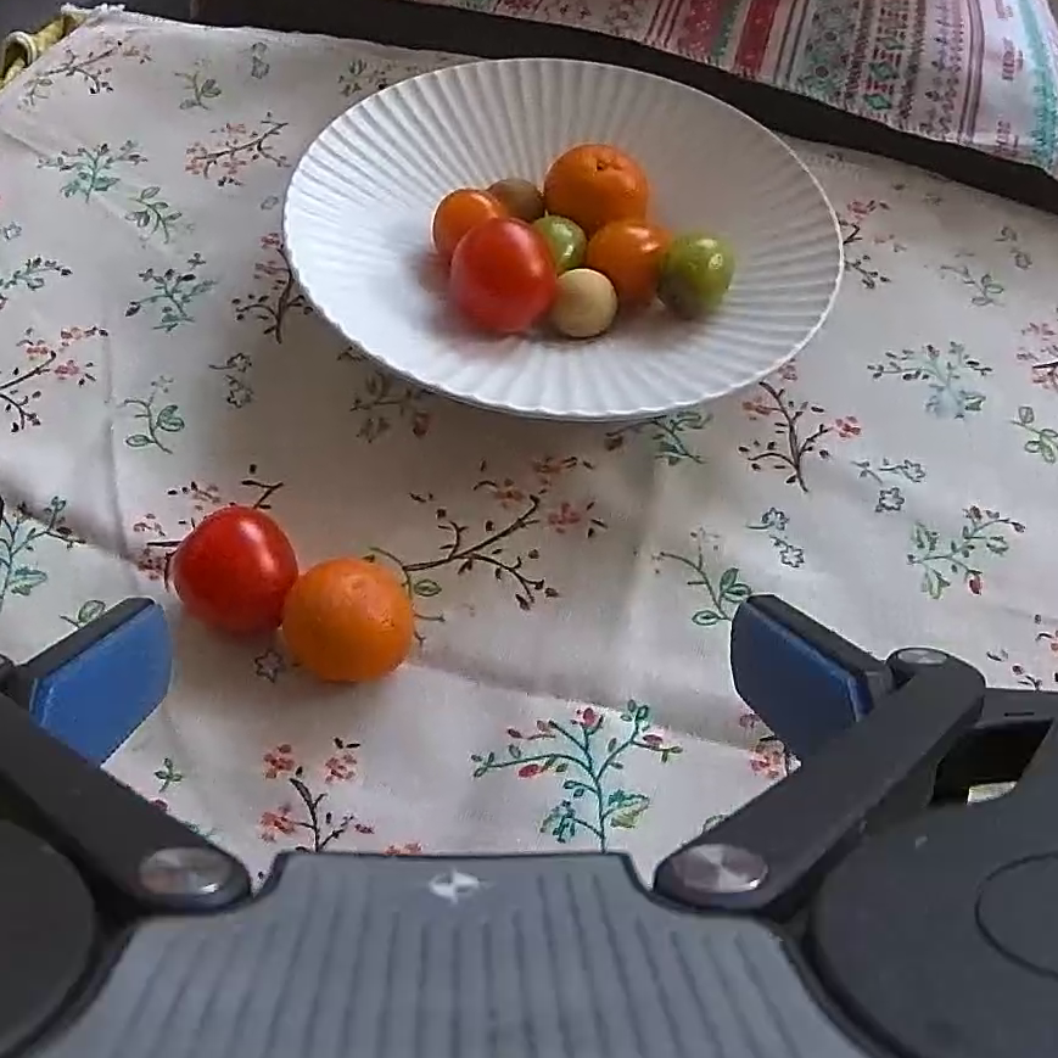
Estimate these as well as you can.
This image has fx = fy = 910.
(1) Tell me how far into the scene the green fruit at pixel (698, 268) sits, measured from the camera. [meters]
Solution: approx. 0.313 m
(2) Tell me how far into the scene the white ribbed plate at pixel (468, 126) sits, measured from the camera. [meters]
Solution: approx. 0.389 m
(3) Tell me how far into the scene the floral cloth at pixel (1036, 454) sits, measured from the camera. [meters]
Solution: approx. 0.301 m
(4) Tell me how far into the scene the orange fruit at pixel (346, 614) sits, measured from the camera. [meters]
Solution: approx. 0.241 m
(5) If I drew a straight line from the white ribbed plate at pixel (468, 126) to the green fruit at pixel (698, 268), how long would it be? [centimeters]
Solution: approx. 13.3 cm
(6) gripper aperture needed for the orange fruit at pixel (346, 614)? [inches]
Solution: approx. 1.4 in
